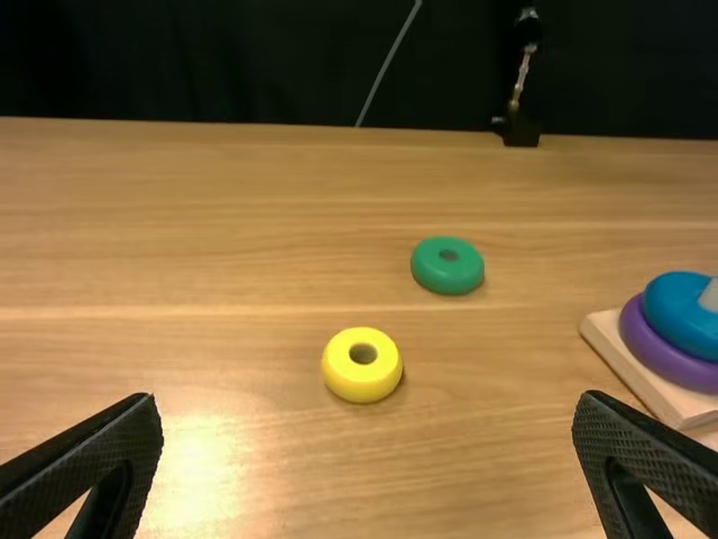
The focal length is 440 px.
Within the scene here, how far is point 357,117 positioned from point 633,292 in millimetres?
424

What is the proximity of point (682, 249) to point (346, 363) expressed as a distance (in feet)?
1.177

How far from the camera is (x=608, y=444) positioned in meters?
0.071

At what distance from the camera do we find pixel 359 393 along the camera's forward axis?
0.247 m

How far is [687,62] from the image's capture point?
69.5cm

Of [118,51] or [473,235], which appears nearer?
[473,235]

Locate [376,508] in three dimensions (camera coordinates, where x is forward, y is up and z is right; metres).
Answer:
(0.210, -0.116, 0.007)

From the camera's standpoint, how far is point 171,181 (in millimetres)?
447

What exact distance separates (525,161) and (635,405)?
0.360 m

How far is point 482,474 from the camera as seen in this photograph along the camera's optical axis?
0.744 ft

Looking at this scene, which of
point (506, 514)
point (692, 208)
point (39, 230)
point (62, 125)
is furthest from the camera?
point (62, 125)

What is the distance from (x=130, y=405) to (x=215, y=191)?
1.281ft

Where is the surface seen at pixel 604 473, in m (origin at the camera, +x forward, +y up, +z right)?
(0.072, -0.034, 0.040)

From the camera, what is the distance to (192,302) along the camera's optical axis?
0.311m

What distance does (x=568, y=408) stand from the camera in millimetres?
263

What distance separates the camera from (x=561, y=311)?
1.089 ft

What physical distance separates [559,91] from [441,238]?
1.655ft

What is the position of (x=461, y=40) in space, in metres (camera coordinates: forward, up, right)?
(0.585, 0.304, 0.133)

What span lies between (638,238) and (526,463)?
0.294 meters

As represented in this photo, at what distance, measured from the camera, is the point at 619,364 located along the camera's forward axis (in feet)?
0.910

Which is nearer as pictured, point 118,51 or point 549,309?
point 549,309

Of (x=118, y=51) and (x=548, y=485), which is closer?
(x=548, y=485)

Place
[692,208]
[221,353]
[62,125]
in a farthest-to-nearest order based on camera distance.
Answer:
[62,125] > [692,208] > [221,353]
